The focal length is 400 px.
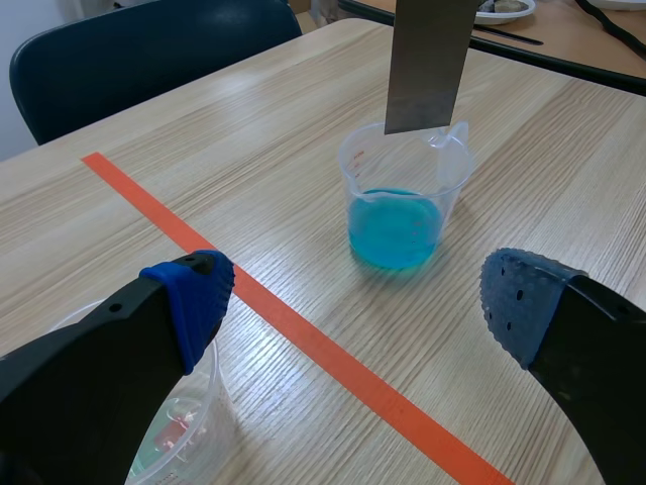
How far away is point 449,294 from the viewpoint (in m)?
0.299

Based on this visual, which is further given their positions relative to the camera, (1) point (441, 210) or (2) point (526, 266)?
(1) point (441, 210)

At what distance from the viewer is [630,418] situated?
77 mm

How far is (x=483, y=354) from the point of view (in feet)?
0.872

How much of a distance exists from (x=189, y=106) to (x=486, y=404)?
1.535 ft

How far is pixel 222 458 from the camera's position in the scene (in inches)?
8.59

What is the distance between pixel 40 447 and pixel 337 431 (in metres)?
0.195

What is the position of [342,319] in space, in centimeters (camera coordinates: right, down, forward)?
(1.2, 5.0, 28.6)

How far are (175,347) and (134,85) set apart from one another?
0.545 meters

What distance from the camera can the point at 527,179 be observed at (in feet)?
1.281

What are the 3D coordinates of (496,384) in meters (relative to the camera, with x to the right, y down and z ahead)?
(0.108, 0.085, 0.252)

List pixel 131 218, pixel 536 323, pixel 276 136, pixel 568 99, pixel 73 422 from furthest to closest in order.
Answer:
pixel 568 99, pixel 276 136, pixel 131 218, pixel 536 323, pixel 73 422

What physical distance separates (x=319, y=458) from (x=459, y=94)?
0.462m

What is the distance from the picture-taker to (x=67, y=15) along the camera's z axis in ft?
5.473

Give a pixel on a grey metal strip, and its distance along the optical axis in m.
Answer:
(425, 61), 0.210 m

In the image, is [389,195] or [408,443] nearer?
[408,443]

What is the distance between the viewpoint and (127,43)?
526 millimetres

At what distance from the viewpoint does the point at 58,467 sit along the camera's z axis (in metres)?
0.065
